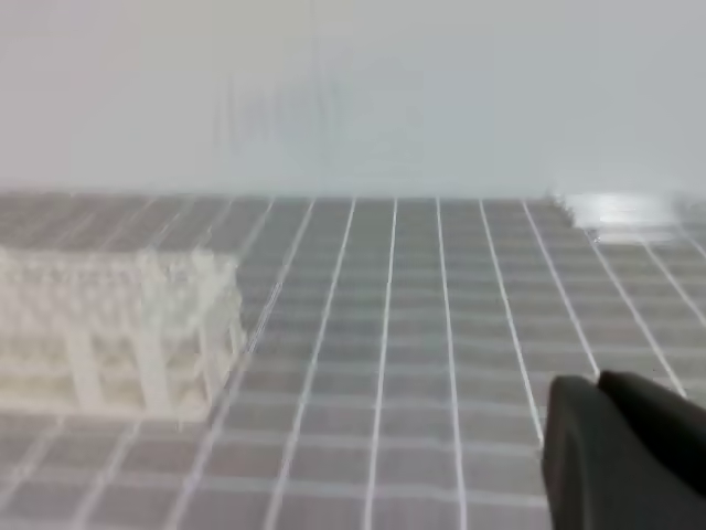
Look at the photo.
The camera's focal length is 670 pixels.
Which is at a greater distance from the camera, the spot at <441, 183> or the holder seen at <110, 331>? Tell me briefly. Looks like the spot at <441, 183>.
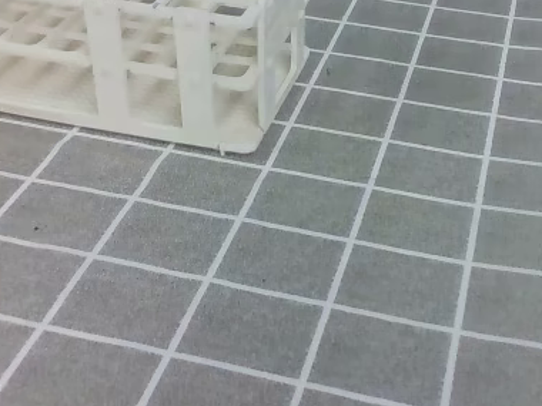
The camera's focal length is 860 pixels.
Which is at a greater distance from the camera, the spot at <401, 282> or the holder seen at <80, 19>? Tell me briefly. Looks like the holder seen at <80, 19>.
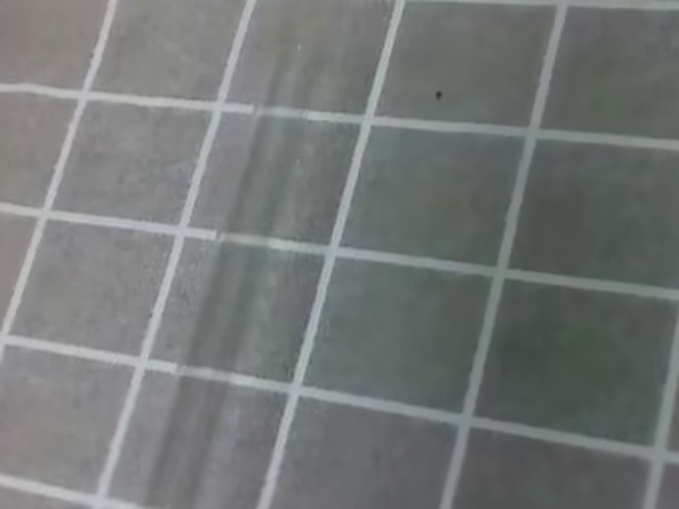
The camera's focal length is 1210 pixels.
Which is at a greater distance from the camera, the gridded mat seen at <617, 271> or the spot at <349, 91>? Tell me briefly. Looks like the spot at <349, 91>.
